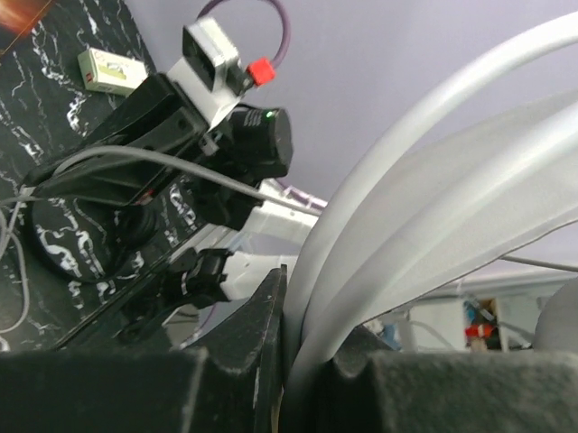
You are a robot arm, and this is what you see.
From where the camera is, is the spot at pixel (33, 150) the more distant one compared to the spot at pixel (181, 309)? Write 1 for yes and 0 for no. 0
Find the real distance, not the image one, between the spot at pixel (33, 150) and the spot at pixel (347, 123). Report lengths in centimetres. Reply in plain English. Straight line: 51.5 cm.
What depth does the camera see the spot at pixel (7, 175) at? Report lengths in centimetres. Reply in plain English. I'd say 51.0 cm.
is the spot at pixel (347, 123) more distant from the lens than the spot at pixel (13, 20)
Write 1 for yes and 0 for no. 1
The spot at pixel (97, 160) is how far from the camera? Report lengths in centimetres. Reply in plain English. 29.6 cm from the camera.
I want to know how far the spot at pixel (190, 59) is from the camera. Report lengths in centimetres. Reply in plain English. It's 30.8 cm away.
